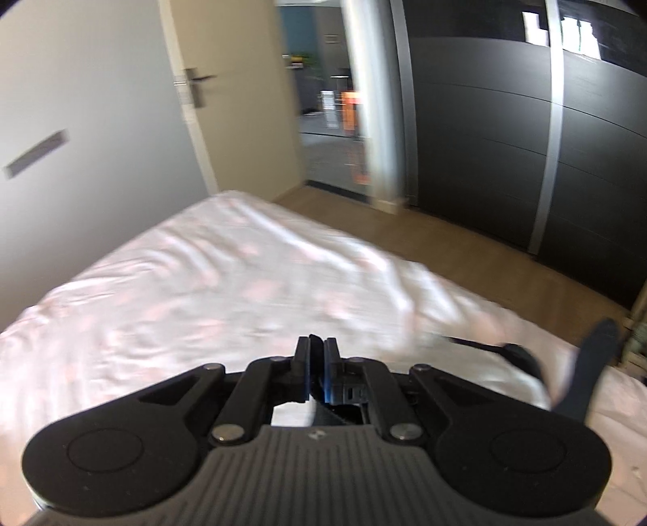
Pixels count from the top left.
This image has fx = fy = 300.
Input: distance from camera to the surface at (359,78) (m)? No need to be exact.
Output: 1.5
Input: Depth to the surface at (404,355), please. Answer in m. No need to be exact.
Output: 0.5
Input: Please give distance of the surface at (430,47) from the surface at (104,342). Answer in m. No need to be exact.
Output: 1.7
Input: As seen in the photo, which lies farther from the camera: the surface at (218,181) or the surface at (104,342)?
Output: surface at (218,181)
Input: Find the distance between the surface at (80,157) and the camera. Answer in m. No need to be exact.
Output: 1.3
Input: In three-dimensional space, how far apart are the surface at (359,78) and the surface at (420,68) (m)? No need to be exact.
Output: 0.4
